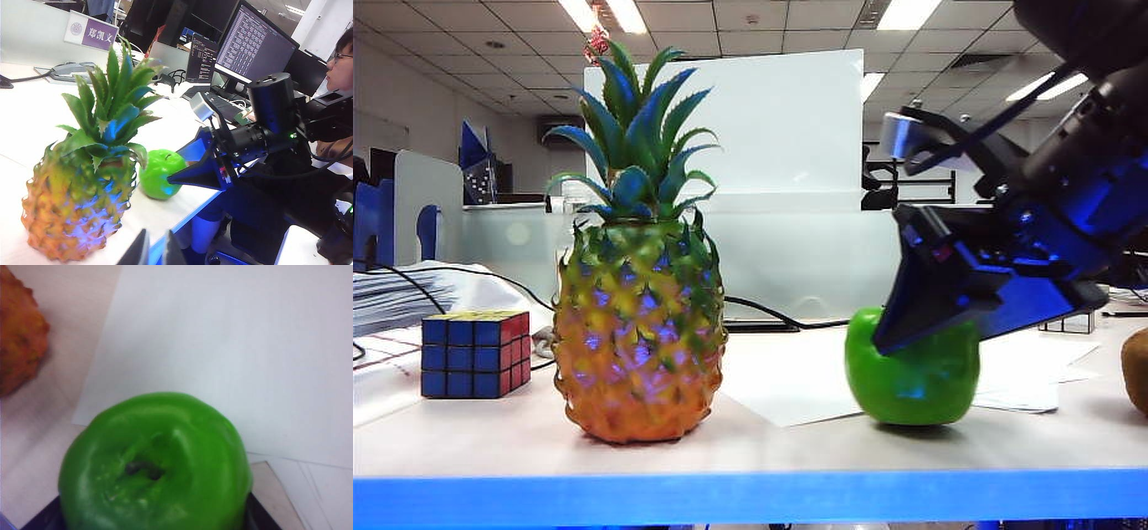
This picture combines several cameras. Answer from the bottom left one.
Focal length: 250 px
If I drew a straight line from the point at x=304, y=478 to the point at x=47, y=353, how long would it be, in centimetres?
Best guess: 19.7 cm.
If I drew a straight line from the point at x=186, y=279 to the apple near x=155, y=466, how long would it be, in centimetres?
Best guess: 17.5 cm.
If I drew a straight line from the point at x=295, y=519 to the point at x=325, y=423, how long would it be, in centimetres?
Best guess: 6.1 cm.
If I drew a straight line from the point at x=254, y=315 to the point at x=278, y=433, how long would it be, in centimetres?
Best guess: 9.3 cm.
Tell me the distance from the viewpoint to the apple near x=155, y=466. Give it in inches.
Roughly 3.5 in from the viewpoint.
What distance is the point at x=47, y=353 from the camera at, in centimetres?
Roughly 19.3 cm from the viewpoint.
